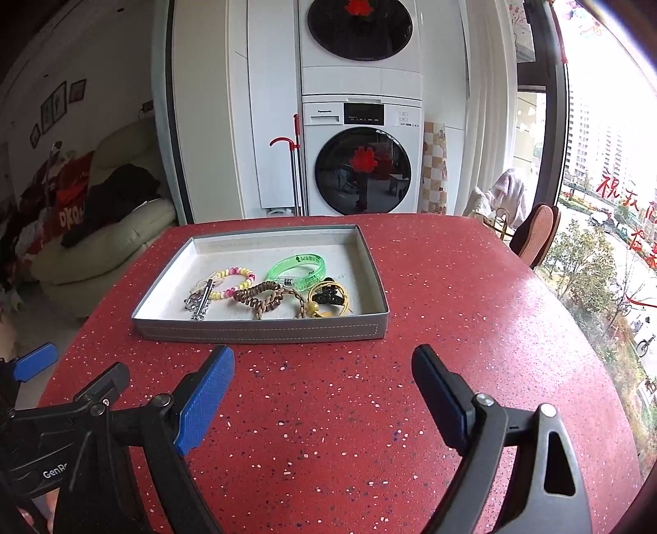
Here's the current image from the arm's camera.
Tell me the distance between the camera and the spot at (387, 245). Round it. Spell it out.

forty-one centimetres

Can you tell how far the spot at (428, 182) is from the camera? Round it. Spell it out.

one hundred twenty-four centimetres

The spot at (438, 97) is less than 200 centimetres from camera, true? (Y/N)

Y

